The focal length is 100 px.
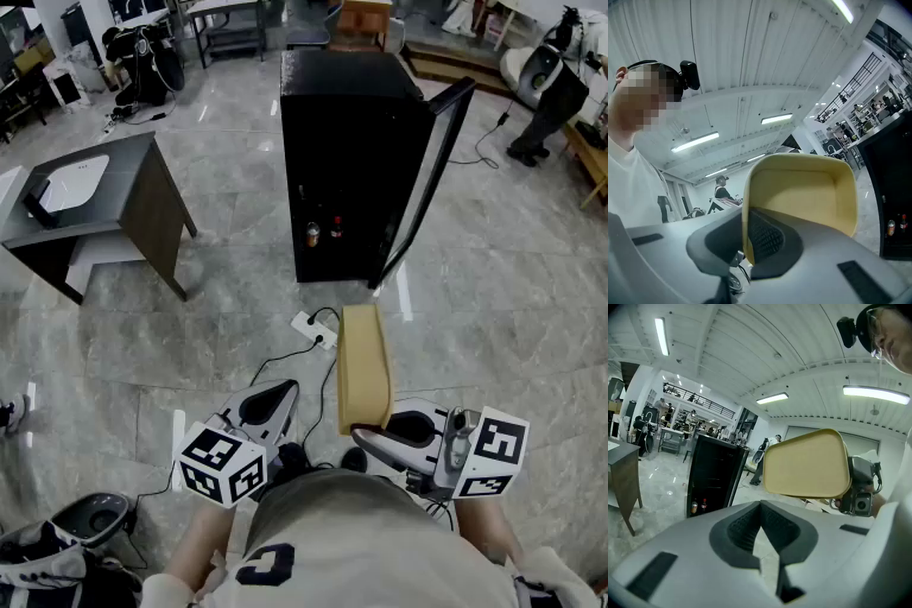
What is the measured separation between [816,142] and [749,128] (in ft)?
8.89

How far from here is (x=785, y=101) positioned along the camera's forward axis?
9.103 ft

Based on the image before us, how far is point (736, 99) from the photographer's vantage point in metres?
1.93

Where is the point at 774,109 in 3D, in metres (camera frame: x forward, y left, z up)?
(2.879, -0.478, 1.332)

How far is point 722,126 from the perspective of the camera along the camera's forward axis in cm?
241.0

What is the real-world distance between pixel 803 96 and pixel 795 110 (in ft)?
2.30

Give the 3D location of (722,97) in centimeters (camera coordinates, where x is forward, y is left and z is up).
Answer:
(157.9, 67.7, 102.2)

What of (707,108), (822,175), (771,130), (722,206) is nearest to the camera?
(822,175)

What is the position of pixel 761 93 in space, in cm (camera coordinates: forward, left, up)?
(194.1, -5.6, 128.3)

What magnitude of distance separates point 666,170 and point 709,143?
64.46 inches

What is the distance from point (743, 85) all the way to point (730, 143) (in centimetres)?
187.1

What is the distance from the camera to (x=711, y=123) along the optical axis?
2100mm

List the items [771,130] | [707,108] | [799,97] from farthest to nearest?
[771,130] > [799,97] > [707,108]

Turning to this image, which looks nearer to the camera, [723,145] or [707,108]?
[707,108]

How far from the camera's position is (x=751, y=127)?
3.14 metres

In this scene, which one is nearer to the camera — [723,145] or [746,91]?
[746,91]

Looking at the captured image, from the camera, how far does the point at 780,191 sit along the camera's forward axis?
132 mm

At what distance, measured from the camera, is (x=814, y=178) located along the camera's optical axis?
14.6cm

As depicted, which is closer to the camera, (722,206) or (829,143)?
(722,206)

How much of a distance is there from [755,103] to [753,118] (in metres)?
0.56

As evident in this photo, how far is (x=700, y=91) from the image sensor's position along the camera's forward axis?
133.2cm

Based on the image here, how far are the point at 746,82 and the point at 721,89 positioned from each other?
50.6 cm

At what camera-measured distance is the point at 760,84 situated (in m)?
1.89
